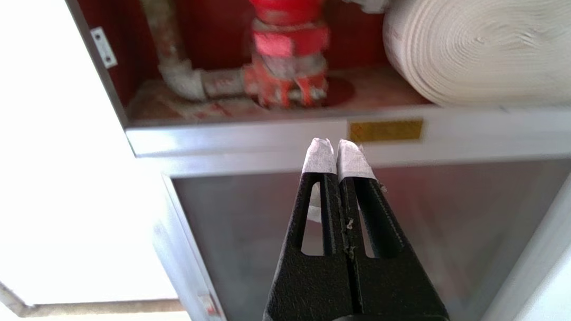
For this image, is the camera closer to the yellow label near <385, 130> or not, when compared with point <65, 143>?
yep
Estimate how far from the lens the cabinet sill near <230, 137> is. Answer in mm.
422
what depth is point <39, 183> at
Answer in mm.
778
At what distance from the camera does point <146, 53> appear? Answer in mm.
539
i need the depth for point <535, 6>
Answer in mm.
354
